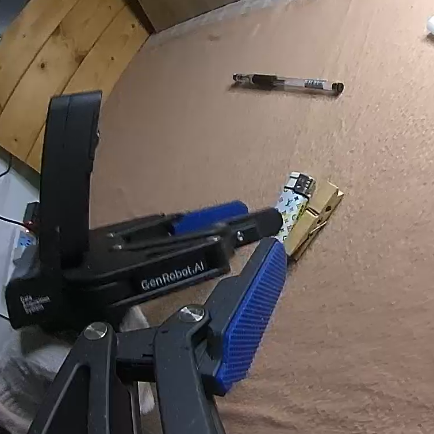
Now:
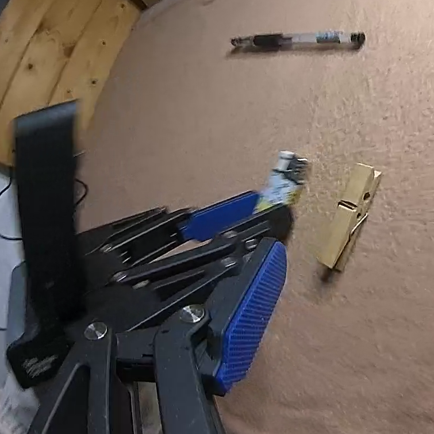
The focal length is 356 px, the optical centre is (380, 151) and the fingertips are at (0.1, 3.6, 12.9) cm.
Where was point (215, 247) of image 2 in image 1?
[205, 242]
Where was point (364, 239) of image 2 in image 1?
[325, 242]
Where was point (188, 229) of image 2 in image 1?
[180, 226]
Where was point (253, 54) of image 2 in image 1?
[250, 90]
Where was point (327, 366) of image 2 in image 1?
[285, 343]
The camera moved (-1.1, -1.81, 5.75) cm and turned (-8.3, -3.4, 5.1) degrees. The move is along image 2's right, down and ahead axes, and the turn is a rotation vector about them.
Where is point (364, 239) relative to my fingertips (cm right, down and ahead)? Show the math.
In image 1: (325, 242)
Lens distortion: small
With the camera's turn undone = (325, 242) rotated by (8.3, 3.4, -5.1) degrees = (353, 192)
Disparity in y = 192 - 239 = -47 px
Pixels from centre = 192 - 151 = 41 px
Depth = (focal length * move down - pixels from centre * move ahead) / disparity = (356 * (-1.81) - 41 * 5.75) / (-47) = (-644.36 - 235.75) / (-47) = -880.11 / (-47) = 18.7 cm
Right of the camera = (x - centre x) * depth / focal length = (364 - 380) * 18.7 / 356 = -0.8 cm
Down from the camera = (y - centre y) * depth / focal length = (239 - 151) * 18.7 / 356 = 4.6 cm
Offset = (right, down, depth) - fingertips = (-0.8, 4.6, 18.7) - (0.1, 3.6, 12.9) = (-0.9, 1.0, 5.8) cm
Between the fingers? no
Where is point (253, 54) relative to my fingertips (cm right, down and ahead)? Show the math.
In image 1: (250, 90)
Lens distortion: too large to triangulate
Estimated depth ≈ 30.0 cm
Right of the camera ≈ -11.6 cm
Down from the camera ≈ -8.8 cm
Offset = (right, down, depth) - fingertips = (-11.6, -8.8, 30.0) - (0.1, 3.6, 12.9) = (-11.7, -12.4, 17.1) cm
Between the fingers? no
